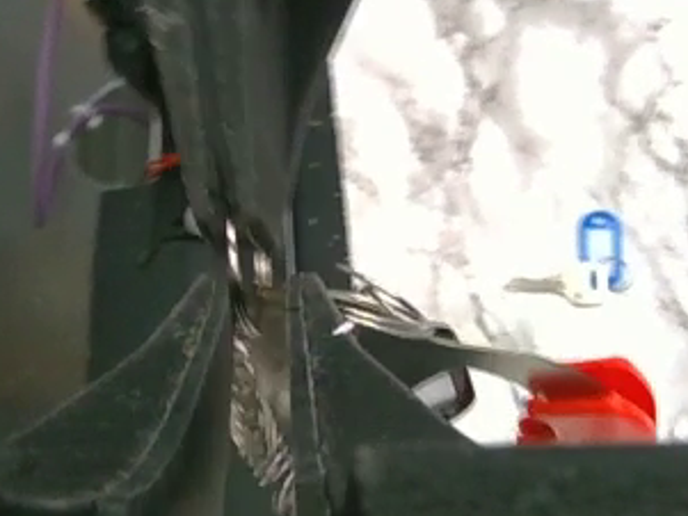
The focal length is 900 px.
From where the picture was taken, pixel x=113, y=195 is about 0.591 metres away.
From the lens, pixel x=556, y=503 is about 0.034 metres away.
Comparing how far pixel x=220, y=197 and pixel x=3, y=245 are from the camera, the nearer is pixel x=220, y=197.
As for pixel x=298, y=343 and pixel x=142, y=163, the farther away is pixel x=142, y=163.
Pixel x=142, y=163 and pixel x=113, y=195 are 0.030 metres apart.
Pixel x=472, y=119 has a depth from the camera of 0.571 metres.
